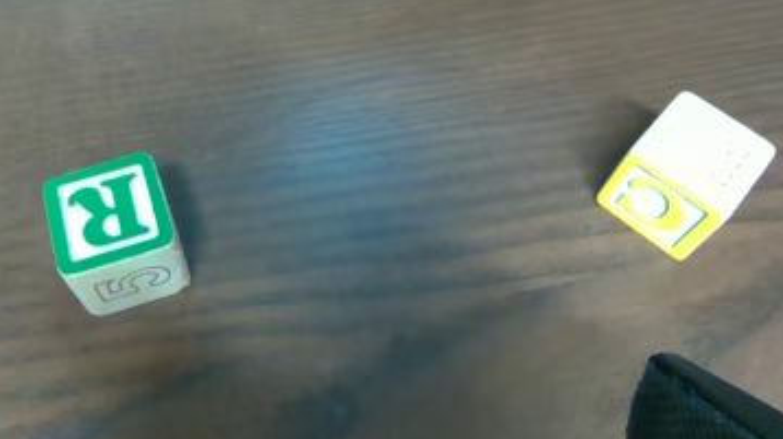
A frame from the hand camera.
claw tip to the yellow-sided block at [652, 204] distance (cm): 14.6
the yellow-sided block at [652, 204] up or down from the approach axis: down
